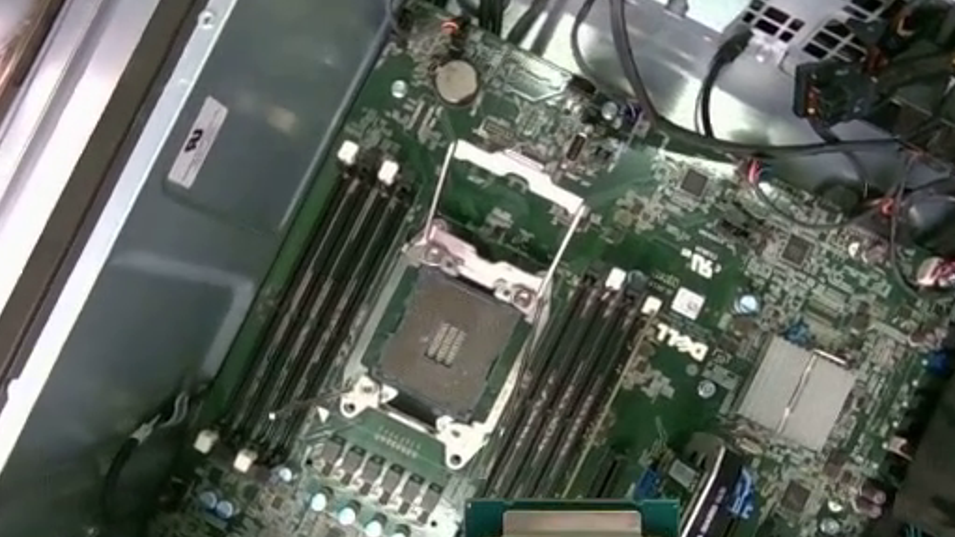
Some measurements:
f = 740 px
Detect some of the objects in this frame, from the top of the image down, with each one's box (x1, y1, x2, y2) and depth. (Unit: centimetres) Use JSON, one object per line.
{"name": "black ram slot", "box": [226, 174, 366, 438], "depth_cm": 35.0}
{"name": "black ram slot", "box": [252, 185, 385, 445], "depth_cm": 34.6}
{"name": "black ram slot", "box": [269, 196, 409, 451], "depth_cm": 34.7}
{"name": "metal cpu socket", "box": [376, 268, 525, 421], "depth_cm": 34.9}
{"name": "black ram slot", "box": [484, 283, 602, 498], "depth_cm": 35.0}
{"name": "black ram slot", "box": [520, 298, 643, 498], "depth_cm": 34.9}

